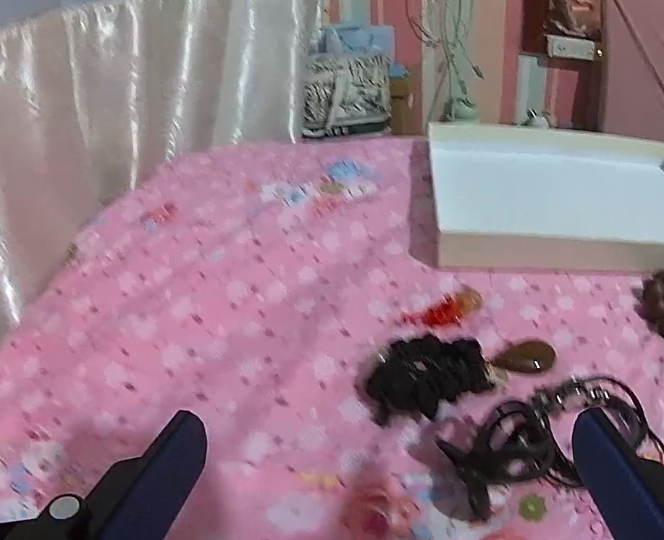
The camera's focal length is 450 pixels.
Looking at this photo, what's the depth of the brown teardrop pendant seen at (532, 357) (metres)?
about 0.245 m
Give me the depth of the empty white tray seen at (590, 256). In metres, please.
about 0.301 m
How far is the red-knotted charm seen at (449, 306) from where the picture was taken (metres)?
about 0.293 m
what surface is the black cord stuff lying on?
It's on a pink patterned sheet with printed flowers and cartoon-like designs.
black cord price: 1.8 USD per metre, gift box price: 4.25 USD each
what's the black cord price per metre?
The black cord is 1.8 USD per metre.
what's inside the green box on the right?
The box on the right is white inside with beige sides, not green, and nothing is visible in it.
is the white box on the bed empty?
yes, looks empty
